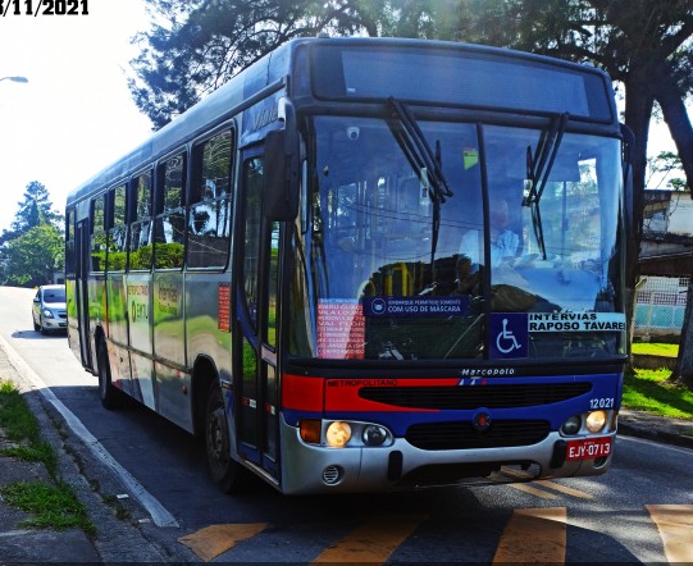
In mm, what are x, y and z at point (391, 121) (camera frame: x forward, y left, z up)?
(5952, -288, 1040)

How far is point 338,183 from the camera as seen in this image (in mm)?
5811

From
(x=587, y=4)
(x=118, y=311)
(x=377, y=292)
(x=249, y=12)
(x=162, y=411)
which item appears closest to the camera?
(x=377, y=292)

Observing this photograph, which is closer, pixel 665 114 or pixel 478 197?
pixel 478 197

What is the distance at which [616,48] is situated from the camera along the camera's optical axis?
15.3 meters

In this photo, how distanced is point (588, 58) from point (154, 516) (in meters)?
12.7

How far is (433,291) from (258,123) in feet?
6.35

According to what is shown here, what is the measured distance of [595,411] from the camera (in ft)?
20.7

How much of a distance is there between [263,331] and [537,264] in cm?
188

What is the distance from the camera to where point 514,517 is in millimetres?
6788

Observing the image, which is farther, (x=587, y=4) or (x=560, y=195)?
(x=587, y=4)

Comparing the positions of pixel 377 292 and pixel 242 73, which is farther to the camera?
pixel 242 73

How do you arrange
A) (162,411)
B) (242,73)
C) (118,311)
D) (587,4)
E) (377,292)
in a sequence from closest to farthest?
(377,292) < (242,73) < (162,411) < (118,311) < (587,4)

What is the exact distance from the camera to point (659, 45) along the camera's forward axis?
14692mm

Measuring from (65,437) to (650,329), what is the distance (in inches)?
886

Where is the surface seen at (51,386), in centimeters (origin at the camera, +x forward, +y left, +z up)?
(1509, 476, -167)

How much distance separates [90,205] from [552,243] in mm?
9058

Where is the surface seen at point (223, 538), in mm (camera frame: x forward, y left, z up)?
(6231, 820, -1703)

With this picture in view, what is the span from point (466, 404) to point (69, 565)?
2.56 metres

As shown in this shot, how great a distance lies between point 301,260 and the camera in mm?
5793

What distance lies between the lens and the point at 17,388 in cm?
1379

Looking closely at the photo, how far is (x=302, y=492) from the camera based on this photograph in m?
5.82

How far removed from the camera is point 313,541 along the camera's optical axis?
6.19 m
